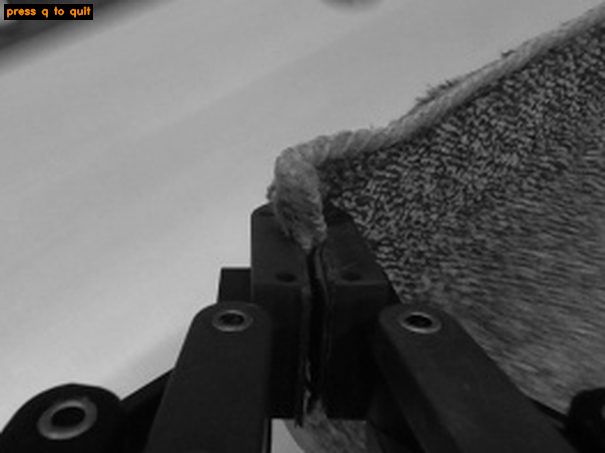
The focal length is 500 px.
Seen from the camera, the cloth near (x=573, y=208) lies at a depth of 8.0 inches.
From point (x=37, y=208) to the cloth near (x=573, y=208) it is 9.9 inches.
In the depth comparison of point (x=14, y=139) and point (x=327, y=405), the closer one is point (x=327, y=405).
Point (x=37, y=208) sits 10.0 inches from the camera.
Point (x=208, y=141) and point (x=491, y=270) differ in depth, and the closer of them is point (x=491, y=270).
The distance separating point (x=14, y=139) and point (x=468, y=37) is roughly 11.8 inches.
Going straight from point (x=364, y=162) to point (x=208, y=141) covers 6.0 inches.
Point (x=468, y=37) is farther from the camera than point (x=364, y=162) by 7.6 inches.
